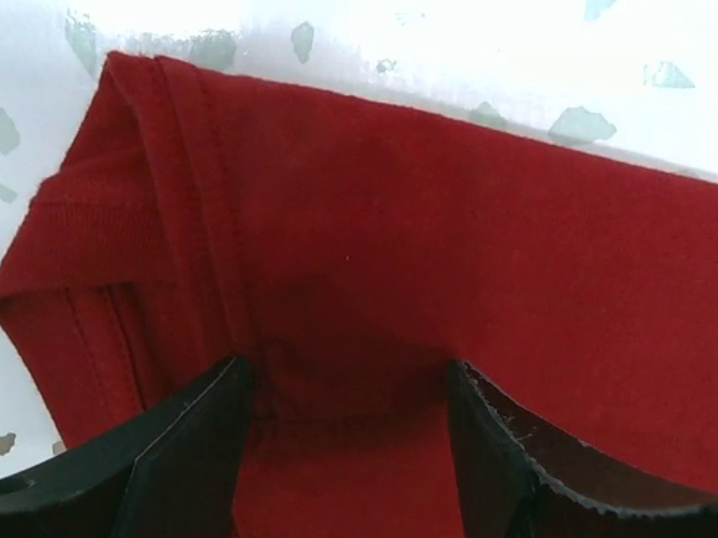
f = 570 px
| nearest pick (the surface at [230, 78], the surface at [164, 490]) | the surface at [164, 490] |
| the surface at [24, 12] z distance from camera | 12.5 centimetres |
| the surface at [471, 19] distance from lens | 13.3 centimetres |
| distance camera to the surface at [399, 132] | 12.9 centimetres |
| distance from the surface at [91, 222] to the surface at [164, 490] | 6.6 centimetres |
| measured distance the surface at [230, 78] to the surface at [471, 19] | 5.7 centimetres |
